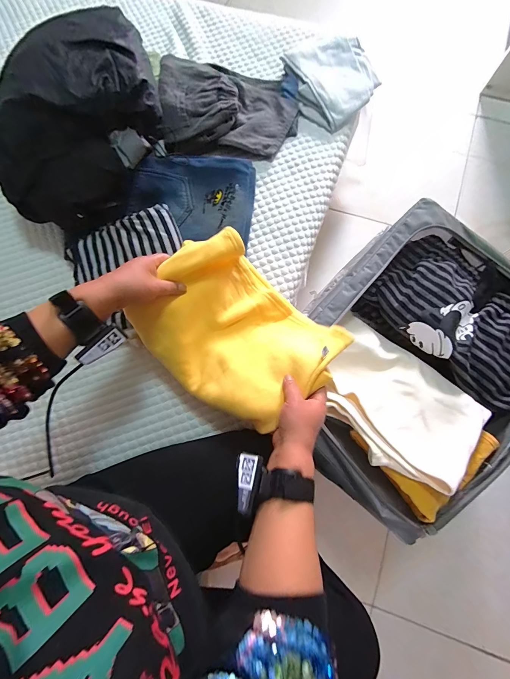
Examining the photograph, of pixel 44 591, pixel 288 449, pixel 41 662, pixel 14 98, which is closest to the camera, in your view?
pixel 41 662

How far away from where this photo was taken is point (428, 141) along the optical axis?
1.125 metres

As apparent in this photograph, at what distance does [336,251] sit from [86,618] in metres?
1.183

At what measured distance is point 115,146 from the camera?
0.509 meters

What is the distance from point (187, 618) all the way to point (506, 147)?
1731 millimetres

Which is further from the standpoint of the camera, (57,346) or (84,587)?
(57,346)

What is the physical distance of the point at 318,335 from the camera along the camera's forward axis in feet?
1.619

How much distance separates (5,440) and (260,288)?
573 millimetres

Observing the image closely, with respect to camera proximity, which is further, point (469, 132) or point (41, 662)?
point (469, 132)

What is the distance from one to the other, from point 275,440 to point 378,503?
27.9 cm

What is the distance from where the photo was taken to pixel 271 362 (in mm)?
496

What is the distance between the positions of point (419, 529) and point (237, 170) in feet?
2.503

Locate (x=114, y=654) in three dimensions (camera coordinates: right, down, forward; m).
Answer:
(-0.091, 0.203, 0.189)

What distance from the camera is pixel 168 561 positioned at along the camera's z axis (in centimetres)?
31.8

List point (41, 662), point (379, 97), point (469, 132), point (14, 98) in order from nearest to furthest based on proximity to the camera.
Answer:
point (41, 662), point (14, 98), point (379, 97), point (469, 132)

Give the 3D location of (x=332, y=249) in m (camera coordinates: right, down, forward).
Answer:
(0.306, -0.356, 1.159)

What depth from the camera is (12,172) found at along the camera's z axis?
1.812 ft

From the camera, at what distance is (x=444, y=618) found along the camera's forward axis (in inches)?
34.00

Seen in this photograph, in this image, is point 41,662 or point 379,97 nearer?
point 41,662

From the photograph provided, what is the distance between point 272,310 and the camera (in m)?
0.560

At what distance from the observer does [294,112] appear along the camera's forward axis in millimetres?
680

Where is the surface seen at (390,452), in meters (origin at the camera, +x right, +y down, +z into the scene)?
(0.243, 0.202, 0.524)

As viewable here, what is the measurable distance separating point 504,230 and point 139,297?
4.207 feet
